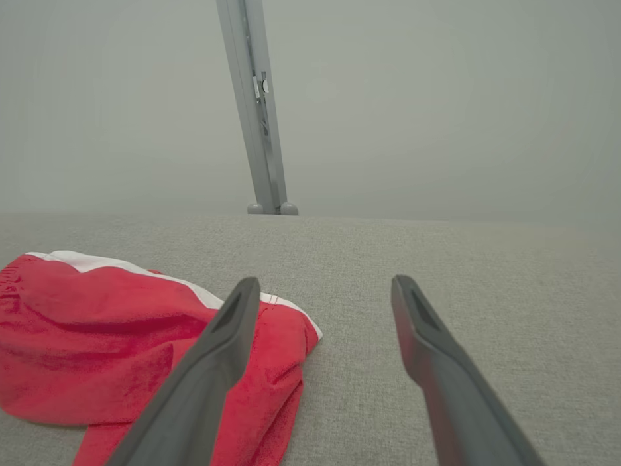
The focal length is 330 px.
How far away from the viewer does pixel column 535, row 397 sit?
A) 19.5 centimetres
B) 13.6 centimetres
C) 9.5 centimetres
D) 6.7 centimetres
A)
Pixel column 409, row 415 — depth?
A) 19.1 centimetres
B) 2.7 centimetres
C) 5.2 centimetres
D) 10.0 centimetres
A)
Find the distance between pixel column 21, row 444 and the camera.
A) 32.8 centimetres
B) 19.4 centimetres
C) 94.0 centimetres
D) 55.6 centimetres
B)
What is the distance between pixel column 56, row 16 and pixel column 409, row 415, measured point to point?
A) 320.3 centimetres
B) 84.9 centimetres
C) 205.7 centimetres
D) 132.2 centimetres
B)
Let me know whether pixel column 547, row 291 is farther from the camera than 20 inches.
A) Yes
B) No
B)
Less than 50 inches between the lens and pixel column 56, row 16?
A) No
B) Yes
B)
